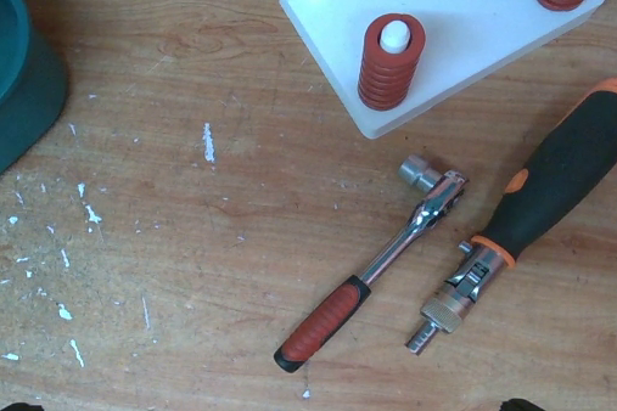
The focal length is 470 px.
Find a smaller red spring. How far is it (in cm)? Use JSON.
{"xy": [390, 61], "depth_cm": 23.3}
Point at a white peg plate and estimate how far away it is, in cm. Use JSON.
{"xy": [465, 26], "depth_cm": 28.3}
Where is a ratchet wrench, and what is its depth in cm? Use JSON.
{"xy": [368, 281], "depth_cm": 26.9}
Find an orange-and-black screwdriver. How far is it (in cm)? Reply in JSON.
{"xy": [544, 196], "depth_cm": 24.9}
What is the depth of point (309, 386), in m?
0.280
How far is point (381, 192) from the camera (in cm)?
29.1
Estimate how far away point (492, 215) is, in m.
0.268
